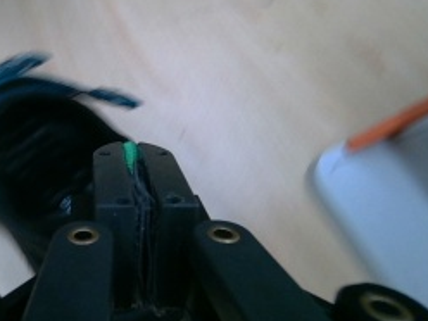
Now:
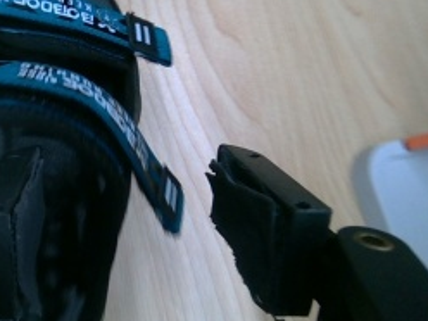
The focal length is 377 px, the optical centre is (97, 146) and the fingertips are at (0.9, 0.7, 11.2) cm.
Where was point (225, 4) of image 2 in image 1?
[159, 71]
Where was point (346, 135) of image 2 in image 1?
[294, 150]
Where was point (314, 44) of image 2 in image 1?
[245, 82]
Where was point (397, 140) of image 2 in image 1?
[342, 144]
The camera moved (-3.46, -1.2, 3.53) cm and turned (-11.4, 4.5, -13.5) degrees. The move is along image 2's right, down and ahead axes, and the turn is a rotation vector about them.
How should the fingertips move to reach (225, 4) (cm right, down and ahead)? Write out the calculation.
In image 1: (159, 71)
Lens distortion: small
Without the rotation = (159, 71) rotated by (11.4, -4.5, 13.5) degrees = (157, 5)
Disparity in x = 157 - 225 = -68 px
Pixels from centre = 157 - 97 = 60 px
Depth = (focal length * move right - pixels from centre * move ahead) / disparity = (377 * (-3.46) - 60 * 3.53) / (-68) = (-1304.42 - 211.8) / (-68) = -1516.22 / (-68) = 22.3 cm
Right of the camera = (x - centre x) * depth / focal length = (225 - 97) * 22.3 / 377 = 7.6 cm
Down from the camera = (y - centre y) * depth / focal length = (4 - 146) * 22.3 / 377 = -8.4 cm
Offset = (right, down, depth) - fingertips = (7.6, -8.4, 22.3) - (0.9, 0.7, 11.2) = (6.7, -9.1, 11.1) cm
Between the fingers? no
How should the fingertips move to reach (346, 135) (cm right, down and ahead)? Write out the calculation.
In image 1: (294, 150)
Lens distortion: small
Without the rotation = (294, 150) rotated by (11.4, -4.5, 13.5) degrees = (261, 118)
Disparity in x = 261 - 346 = -85 px
Pixels from centre = 261 - 97 = 164 px
Depth = (focal length * move right - pixels from centre * move ahead) / disparity = (377 * (-3.46) - 164 * 3.53) / (-85) = (-1304.42 - 578.92) / (-85) = -1883.34 / (-85) = 22.2 cm
Right of the camera = (x - centre x) * depth / focal length = (346 - 97) * 22.2 / 377 = 14.7 cm
Down from the camera = (y - centre y) * depth / focal length = (135 - 146) * 22.2 / 377 = -0.6 cm
Offset = (right, down, depth) - fingertips = (14.7, -0.6, 22.2) - (0.9, 0.7, 11.2) = (13.8, -1.3, 11.0) cm
Between the fingers? no
